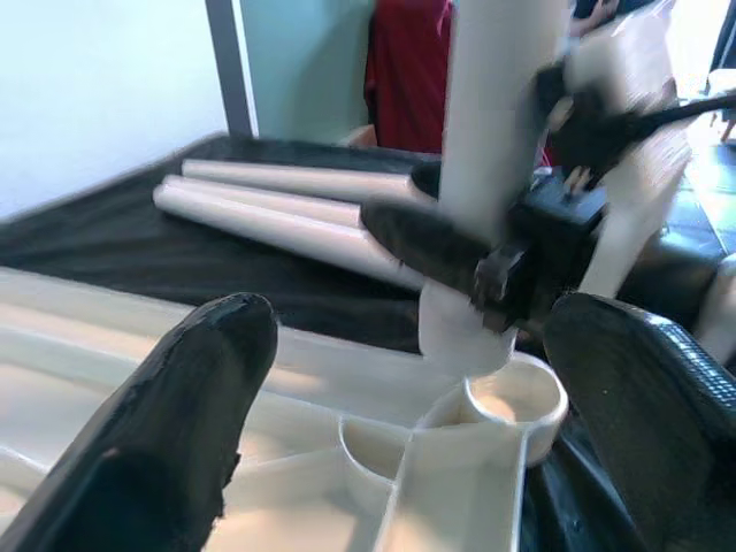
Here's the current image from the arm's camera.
lens-to-corner socket @ (512,404) distance: 24 cm.
range the spot at pixel (204,405) to the corner socket @ (512,404): 21 cm.
the spot at pixel (523,190) camera distance: 18 cm.
camera depth of the spot at pixel (163,294): 36 cm.
